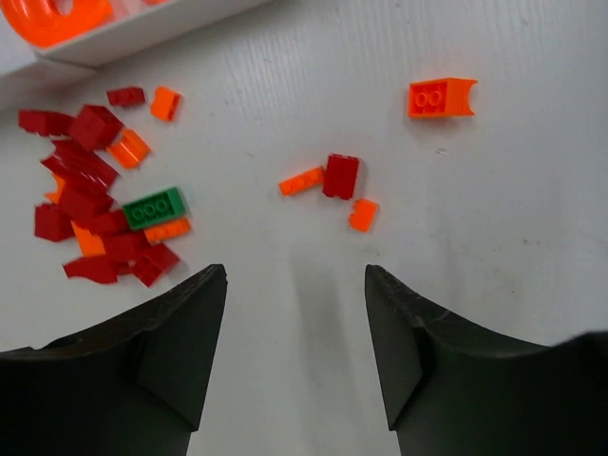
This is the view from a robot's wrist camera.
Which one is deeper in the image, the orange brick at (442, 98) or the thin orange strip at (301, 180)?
the thin orange strip
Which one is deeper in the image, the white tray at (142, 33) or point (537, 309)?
point (537, 309)
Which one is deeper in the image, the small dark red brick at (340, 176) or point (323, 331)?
point (323, 331)
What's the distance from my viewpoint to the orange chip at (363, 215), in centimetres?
approximately 19.6 centimetres
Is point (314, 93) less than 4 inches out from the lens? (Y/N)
N
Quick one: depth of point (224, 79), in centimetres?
approximately 19.3 centimetres
